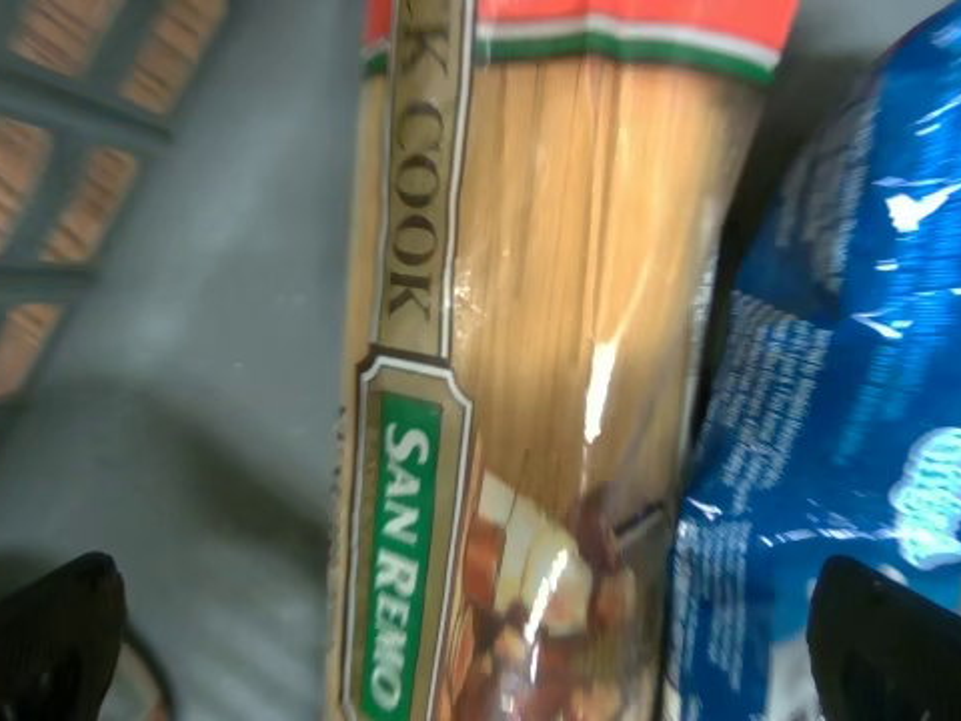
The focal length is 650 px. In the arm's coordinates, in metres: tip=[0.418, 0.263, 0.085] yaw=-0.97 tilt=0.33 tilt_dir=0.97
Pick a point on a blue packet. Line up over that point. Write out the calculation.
Blue packet: at (857, 449)
Where the gripper would land: (485, 466)
Offset right in the image: about 0.063 m
Offset up in the image: about 0.019 m
Image right, in the arm's axes = (cos(yaw), sin(yaw)) = (cos(-0.97), sin(-0.97)) = (0.565, -0.825)
Image up, in the arm's axes = (-sin(yaw), cos(yaw)) = (0.825, 0.565)
Move = offset right * image right + offset up * image up = 0.063 * (0.565, -0.825) + 0.019 * (0.825, 0.565) = (0.051, -0.041) m
Goal = tip + move = (0.418, 0.263) + (0.051, -0.041) = (0.469, 0.222) m
Distance to move = sqrt(0.051^2 + (-0.041)^2) = 0.065 m
Lined up before the move (within 0.02 m)? 0.065 >= 0.02, so no
